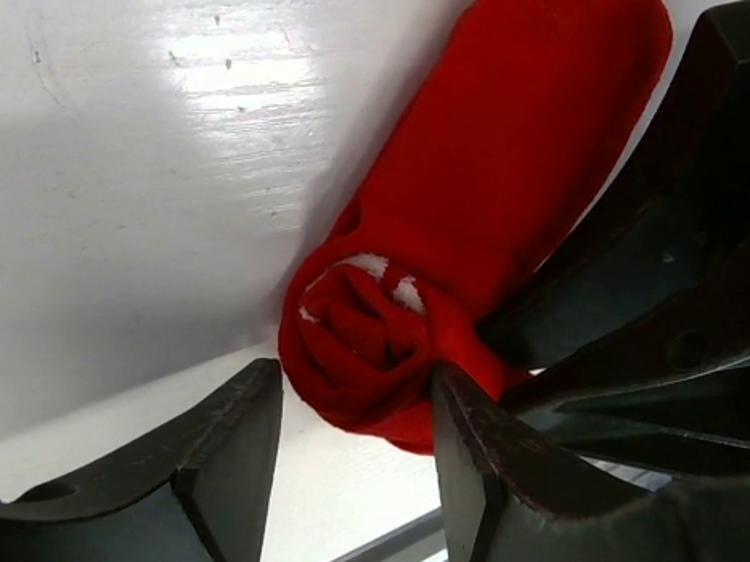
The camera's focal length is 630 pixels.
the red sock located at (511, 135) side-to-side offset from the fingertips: 3.8 cm right.
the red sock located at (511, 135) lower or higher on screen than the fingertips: Higher.
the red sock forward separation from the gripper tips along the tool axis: 4.4 cm.
